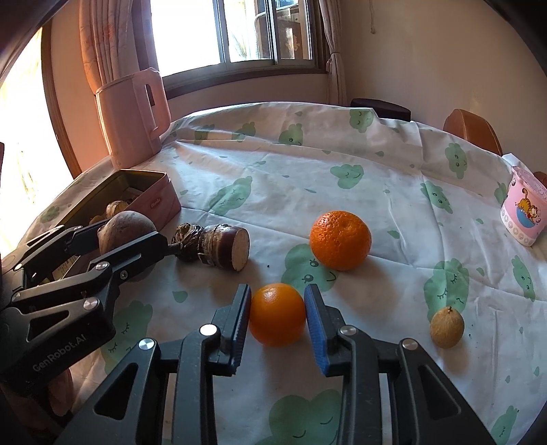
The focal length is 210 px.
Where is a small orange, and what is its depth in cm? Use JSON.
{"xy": [341, 240], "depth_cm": 13.7}
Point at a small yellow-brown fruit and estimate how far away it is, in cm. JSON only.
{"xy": [441, 325], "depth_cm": 9.5}
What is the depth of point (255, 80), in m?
1.241
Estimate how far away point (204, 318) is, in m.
0.135
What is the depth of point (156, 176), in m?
0.218
